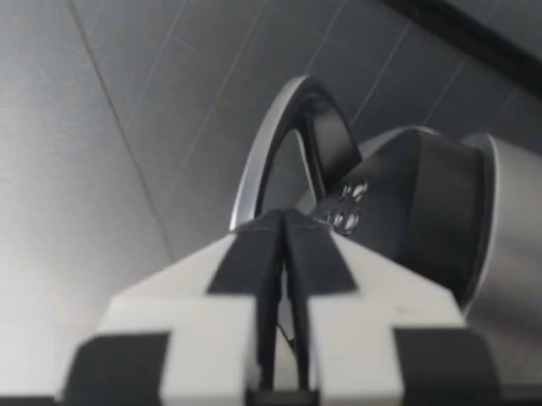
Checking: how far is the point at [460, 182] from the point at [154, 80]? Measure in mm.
276mm
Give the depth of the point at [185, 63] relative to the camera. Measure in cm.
37.8cm
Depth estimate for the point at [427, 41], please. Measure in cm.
37.7cm
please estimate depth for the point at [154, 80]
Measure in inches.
15.0in
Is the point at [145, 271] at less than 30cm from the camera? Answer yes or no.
no
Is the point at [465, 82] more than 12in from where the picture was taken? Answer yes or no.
yes
